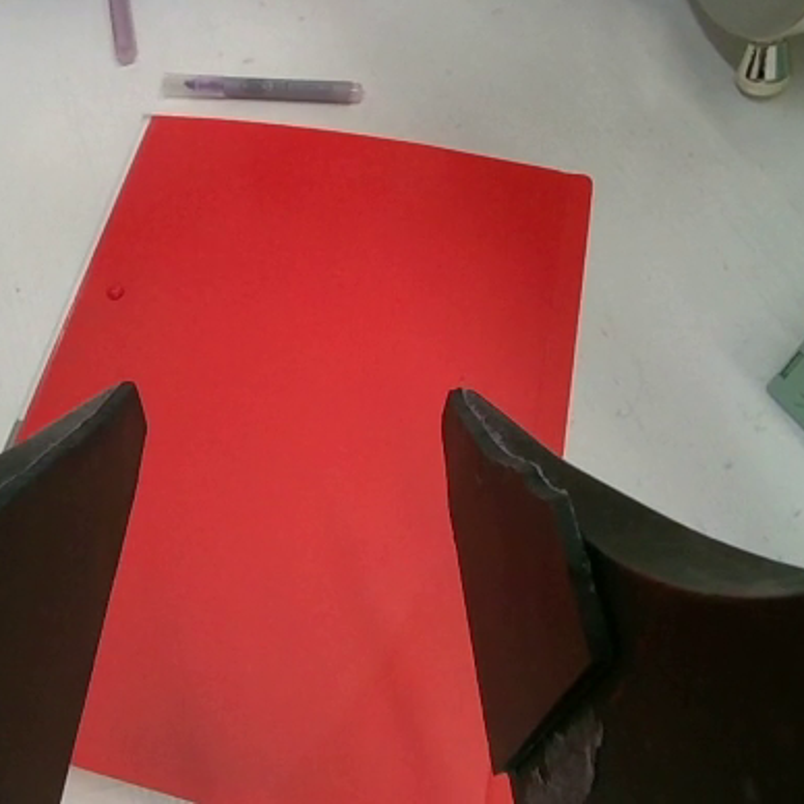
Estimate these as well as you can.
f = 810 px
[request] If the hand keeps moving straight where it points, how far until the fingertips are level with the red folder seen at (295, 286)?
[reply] Approx. 18.3cm.
